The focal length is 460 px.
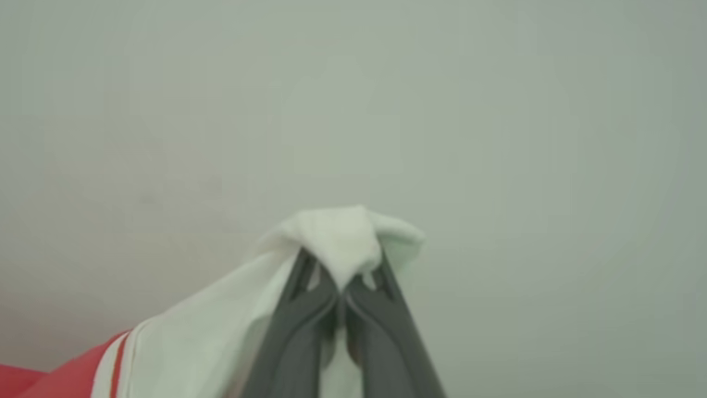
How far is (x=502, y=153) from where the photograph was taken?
0.771 feet

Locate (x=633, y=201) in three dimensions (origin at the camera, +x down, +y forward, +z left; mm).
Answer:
(1, 230, -141)

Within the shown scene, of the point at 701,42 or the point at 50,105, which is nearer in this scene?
the point at 701,42

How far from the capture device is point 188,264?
11.16 inches

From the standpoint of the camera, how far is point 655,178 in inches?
8.87

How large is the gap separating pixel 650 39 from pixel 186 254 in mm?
276

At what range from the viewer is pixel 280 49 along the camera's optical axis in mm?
243

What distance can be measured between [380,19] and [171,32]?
4.65 inches

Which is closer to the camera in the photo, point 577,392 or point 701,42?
point 701,42

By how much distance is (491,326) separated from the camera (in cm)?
25.9

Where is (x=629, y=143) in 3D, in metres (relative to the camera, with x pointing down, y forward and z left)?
(-0.028, 0.224, -0.135)

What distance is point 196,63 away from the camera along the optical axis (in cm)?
25.3

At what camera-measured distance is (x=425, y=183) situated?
24.6 centimetres

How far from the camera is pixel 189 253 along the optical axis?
0.924 feet

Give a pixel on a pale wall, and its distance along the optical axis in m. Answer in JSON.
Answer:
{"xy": [580, 110], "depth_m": 0.224}

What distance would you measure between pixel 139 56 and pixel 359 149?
14.0 centimetres

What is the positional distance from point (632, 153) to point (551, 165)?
0.038m
